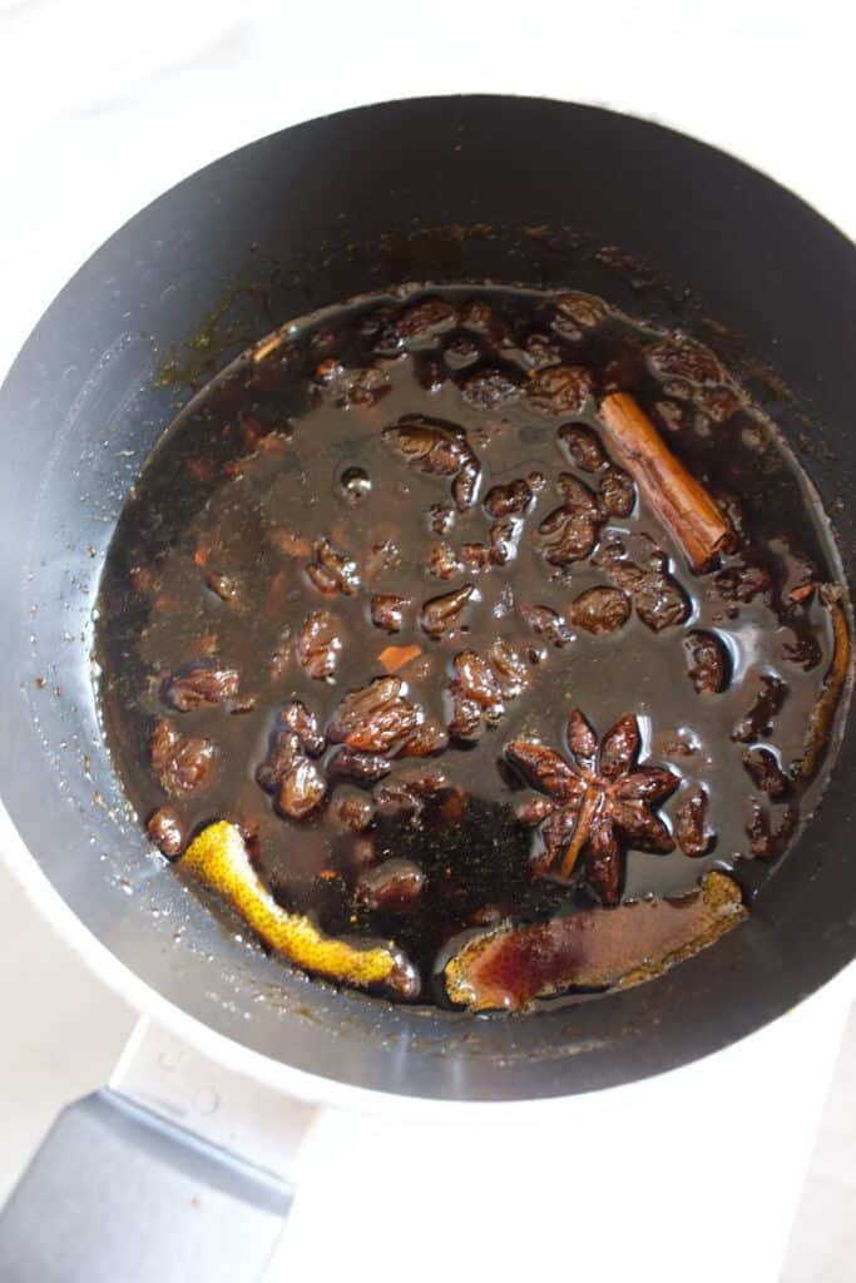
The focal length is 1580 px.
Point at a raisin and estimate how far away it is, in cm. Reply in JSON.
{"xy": [374, 717], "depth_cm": 28.3}
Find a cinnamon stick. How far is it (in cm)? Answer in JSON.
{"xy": [664, 481], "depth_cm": 29.6}
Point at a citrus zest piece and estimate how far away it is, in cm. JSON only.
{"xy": [277, 922], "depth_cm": 28.5}
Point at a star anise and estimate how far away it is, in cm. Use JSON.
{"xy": [593, 801], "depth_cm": 28.0}
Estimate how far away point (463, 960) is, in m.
0.282
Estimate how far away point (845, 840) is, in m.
0.277
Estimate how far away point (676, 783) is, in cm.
28.5
